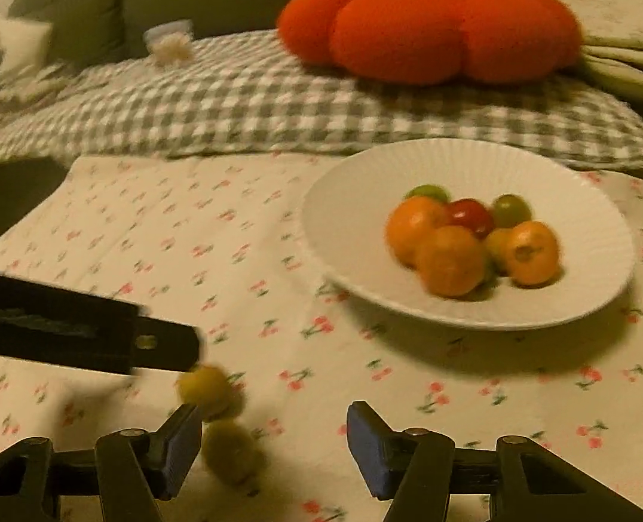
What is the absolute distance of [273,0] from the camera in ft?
2.780

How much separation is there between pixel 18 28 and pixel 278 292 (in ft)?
4.328

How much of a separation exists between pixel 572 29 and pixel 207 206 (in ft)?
1.435

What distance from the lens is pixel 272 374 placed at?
224mm

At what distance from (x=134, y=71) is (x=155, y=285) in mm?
715

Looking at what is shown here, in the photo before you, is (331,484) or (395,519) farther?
(331,484)

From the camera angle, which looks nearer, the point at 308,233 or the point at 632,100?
the point at 308,233

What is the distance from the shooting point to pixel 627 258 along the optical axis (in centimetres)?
20.9

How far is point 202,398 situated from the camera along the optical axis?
7.68 inches

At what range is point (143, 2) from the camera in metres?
0.950

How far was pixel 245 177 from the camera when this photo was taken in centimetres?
42.2

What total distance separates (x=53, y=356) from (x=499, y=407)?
186mm

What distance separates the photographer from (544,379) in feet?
0.654

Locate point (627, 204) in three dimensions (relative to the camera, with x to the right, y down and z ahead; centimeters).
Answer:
(25.7, -5.3, 30.8)

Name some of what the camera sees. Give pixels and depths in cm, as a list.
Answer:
- big orange pumpkin-shaped cushion (429, 27): 36.0 cm
- white ribbed plate (591, 203): 26.5 cm

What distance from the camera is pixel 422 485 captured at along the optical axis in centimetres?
7.2

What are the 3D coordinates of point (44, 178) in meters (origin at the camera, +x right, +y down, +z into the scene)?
(-0.410, -0.135, 0.570)

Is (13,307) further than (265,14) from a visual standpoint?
No
